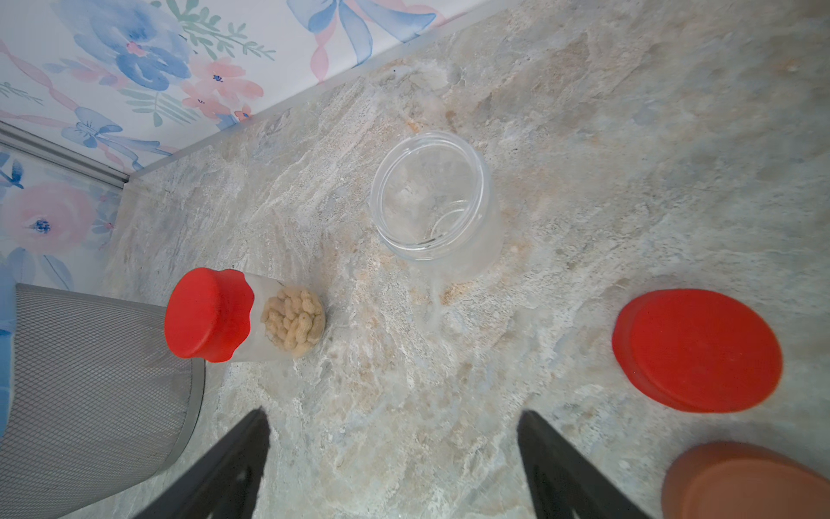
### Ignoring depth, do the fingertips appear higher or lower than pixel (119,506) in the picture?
The fingertips are higher in the picture.

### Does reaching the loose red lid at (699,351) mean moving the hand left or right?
Right, I think.

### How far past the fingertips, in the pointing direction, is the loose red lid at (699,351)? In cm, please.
7 cm forward.

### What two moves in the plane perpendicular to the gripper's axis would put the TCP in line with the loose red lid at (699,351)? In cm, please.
You'd move 17 cm right and 3 cm down.

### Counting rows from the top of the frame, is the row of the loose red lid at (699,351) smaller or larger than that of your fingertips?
The row number is smaller for the loose red lid at (699,351).

